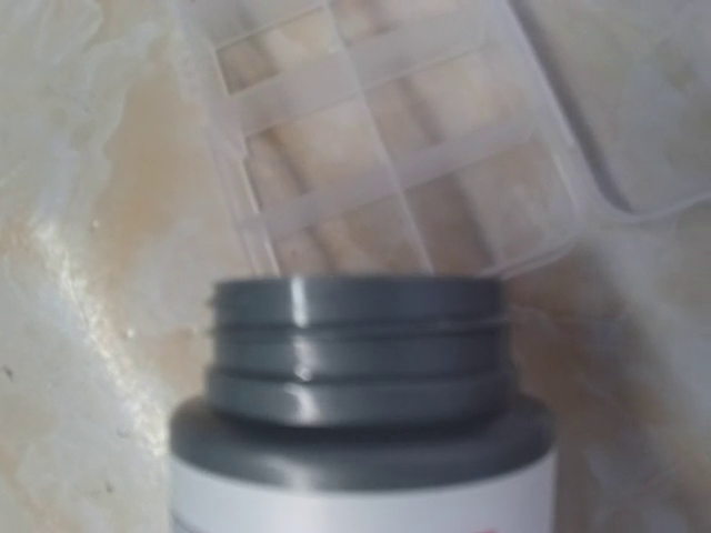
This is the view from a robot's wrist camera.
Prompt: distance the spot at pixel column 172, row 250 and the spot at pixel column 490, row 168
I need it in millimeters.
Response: 74

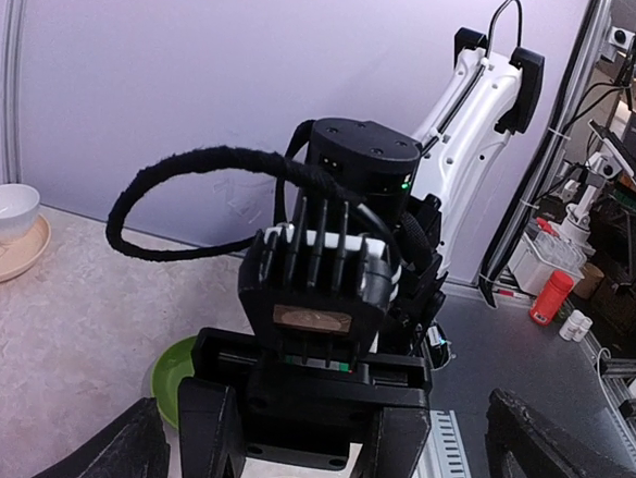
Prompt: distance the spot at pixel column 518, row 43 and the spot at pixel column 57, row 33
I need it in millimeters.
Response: 808

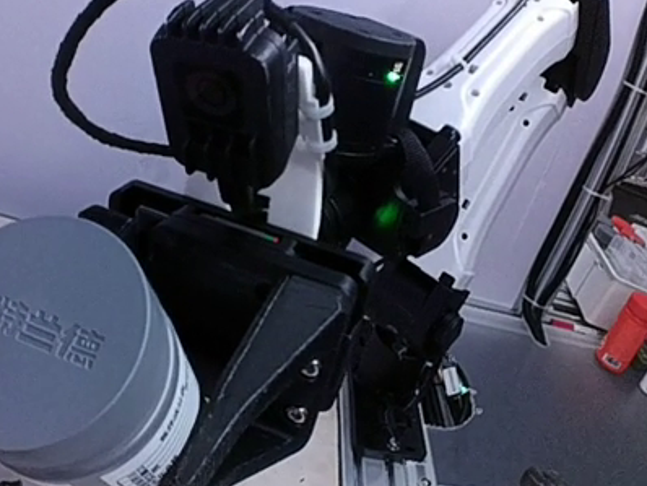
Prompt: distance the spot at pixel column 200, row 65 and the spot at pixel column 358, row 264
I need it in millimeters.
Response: 83

